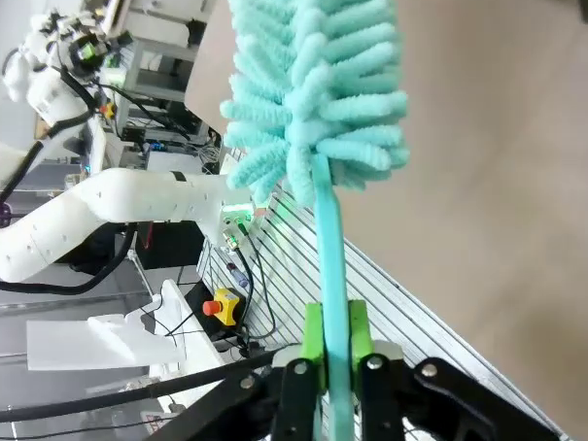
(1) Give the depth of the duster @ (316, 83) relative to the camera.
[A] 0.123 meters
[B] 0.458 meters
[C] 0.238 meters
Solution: A
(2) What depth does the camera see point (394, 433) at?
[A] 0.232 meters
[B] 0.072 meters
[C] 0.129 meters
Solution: B
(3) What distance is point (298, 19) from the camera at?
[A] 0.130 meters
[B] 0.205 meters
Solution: A
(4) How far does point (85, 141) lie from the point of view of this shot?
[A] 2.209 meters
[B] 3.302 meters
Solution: A
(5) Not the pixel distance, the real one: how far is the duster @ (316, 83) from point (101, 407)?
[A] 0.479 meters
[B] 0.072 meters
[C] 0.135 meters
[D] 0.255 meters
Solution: A
